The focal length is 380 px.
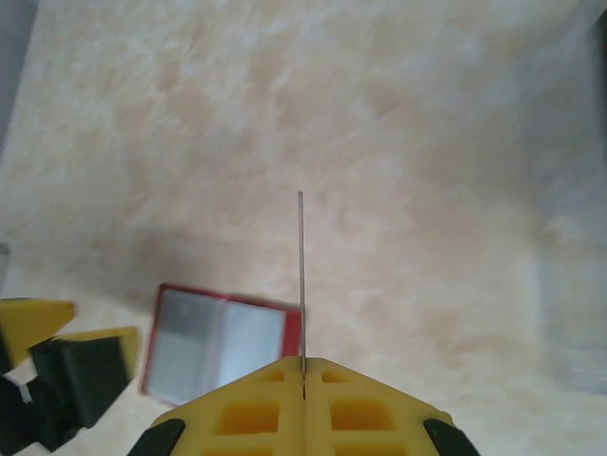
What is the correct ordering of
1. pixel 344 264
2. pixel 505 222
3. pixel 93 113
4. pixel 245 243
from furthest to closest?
pixel 93 113 → pixel 245 243 → pixel 344 264 → pixel 505 222

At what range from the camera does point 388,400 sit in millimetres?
69

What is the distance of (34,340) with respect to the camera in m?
0.32

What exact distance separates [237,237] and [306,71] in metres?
0.16

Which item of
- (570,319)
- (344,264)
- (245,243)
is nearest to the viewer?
(570,319)

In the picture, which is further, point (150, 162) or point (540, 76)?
point (150, 162)

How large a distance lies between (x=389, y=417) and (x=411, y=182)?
0.22 metres

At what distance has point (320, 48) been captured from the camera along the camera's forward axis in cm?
32.8

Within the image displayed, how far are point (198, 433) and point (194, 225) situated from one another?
0.32m

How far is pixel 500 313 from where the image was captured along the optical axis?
229 mm

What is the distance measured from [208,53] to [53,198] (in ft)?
0.94

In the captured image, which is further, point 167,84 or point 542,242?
point 167,84

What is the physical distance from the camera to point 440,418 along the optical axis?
0.208ft

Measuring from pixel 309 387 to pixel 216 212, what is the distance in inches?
11.54

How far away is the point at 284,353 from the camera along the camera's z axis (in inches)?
11.37

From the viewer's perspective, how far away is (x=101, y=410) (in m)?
0.24

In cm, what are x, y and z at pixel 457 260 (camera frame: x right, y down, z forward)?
(10.0, 2.1, 24.6)

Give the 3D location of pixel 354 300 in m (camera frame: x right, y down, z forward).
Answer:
(0.037, 0.052, 0.274)

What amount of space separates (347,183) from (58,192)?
40.3 cm

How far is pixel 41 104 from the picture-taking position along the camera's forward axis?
553 mm

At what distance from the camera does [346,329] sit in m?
0.27

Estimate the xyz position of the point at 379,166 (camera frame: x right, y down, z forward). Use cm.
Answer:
(5.6, -4.6, 28.3)

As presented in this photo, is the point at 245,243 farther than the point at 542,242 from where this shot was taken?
Yes
